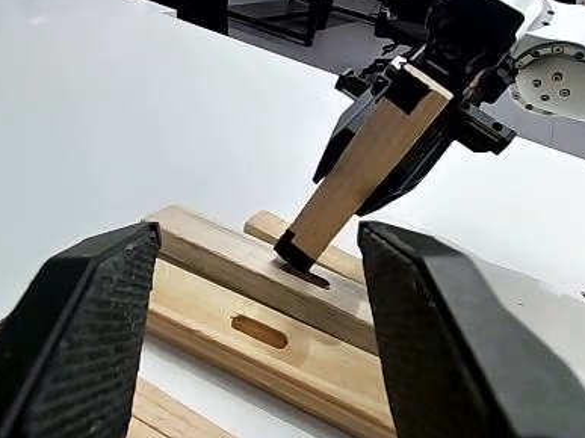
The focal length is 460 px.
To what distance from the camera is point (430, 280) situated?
72 millimetres

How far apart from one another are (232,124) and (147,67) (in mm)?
176

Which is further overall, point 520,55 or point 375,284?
point 520,55

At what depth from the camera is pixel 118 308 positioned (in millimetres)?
75

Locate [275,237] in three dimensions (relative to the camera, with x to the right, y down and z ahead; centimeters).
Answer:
(-1.2, 1.3, 31.5)

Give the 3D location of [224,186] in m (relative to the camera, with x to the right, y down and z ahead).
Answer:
(-0.058, -0.028, 0.382)

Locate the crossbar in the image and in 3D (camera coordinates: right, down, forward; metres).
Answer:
[372,171], at (0.042, -0.026, 0.248)

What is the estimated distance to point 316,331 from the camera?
0.819 feet

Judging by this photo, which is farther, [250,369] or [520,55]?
[520,55]

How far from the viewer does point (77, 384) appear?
6.1 cm

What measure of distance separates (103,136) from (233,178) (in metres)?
0.128

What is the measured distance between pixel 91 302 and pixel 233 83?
55.1 centimetres

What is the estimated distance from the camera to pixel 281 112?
540 millimetres

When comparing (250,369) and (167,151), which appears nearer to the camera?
(250,369)

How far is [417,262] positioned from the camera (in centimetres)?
7.6

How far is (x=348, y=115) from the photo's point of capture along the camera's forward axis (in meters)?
0.279

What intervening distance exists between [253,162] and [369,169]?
19.7 cm

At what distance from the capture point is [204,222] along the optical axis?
29.4 cm
